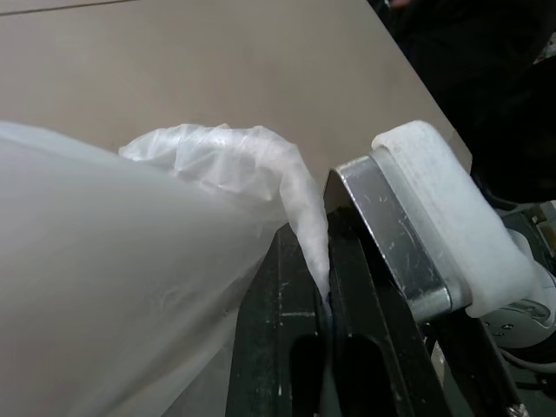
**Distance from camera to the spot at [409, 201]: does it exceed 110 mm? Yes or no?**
No

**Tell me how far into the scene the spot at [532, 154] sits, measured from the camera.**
The spot at [532, 154] sits about 84.8 cm away.

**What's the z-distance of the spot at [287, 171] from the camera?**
Depth: 8.1 cm.

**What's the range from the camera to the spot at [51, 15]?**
I'd estimate 19.6 cm.

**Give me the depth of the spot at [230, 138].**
The spot at [230, 138] sits about 9.3 cm away.

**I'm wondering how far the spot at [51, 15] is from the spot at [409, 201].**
Looks like 23.1 cm.

